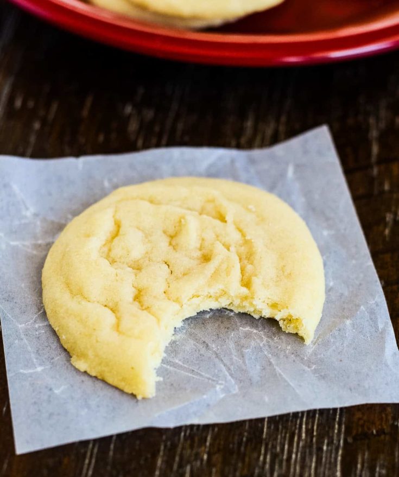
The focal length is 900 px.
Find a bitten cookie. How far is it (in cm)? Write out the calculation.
Location: (175, 271)
Endpoints: (44, 305), (311, 238)
Size in pixels = sqrt((311 - 44)**2 + (305 - 238)**2) = 275 px
True size ~ 7.4 cm
Distance from the camera = focal length * true size / size in pixels = 900 * 7.4 / 275 = 24.2 cm
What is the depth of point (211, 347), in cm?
23.6
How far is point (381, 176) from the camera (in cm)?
28.5
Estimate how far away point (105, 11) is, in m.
0.28
